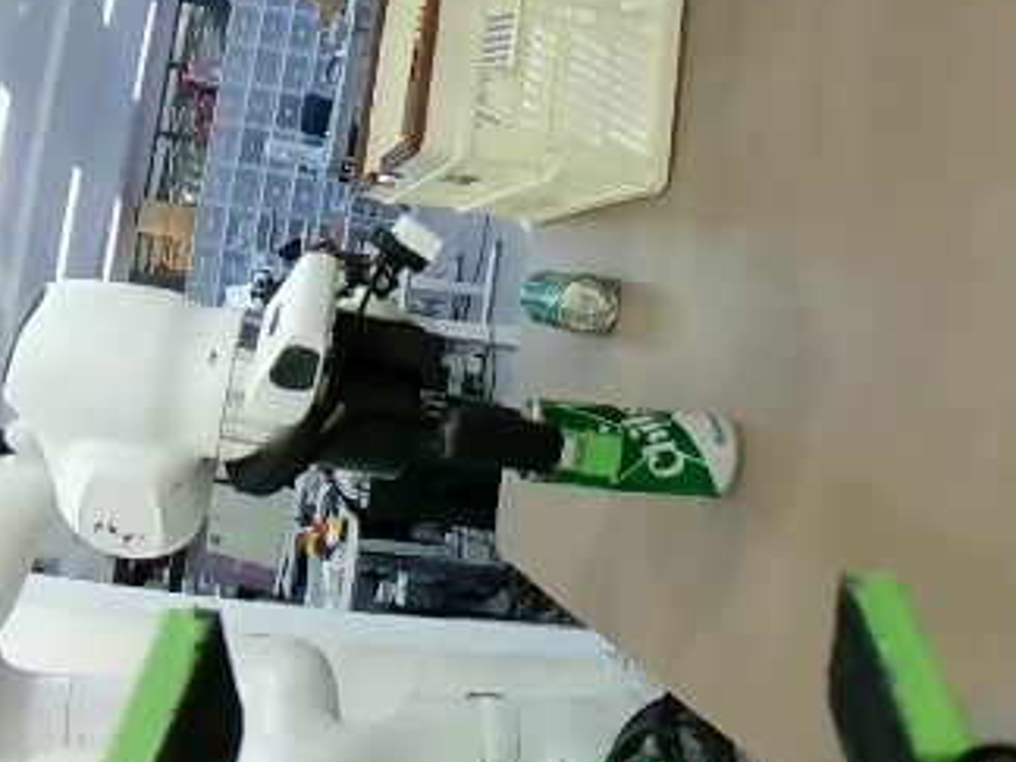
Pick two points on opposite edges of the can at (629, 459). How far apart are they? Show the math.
Physical size: about 4.9 cm
Endpoints: (627, 489), (634, 408)
Size in the image = sqrt((634 - 627)^2 + (489 - 408)^2) = 81 px
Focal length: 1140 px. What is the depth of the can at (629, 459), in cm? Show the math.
Distance = focal length * physical size / size in the image = 1140 * 4.9 / 81 = 69.0 cm
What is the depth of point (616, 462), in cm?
66.0
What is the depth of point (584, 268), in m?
1.098
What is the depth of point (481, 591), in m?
3.898
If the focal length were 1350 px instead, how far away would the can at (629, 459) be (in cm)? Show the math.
Distance = focal length * physical size / size in the image = 1350 * 4.9 / 81 = 81.7 cm
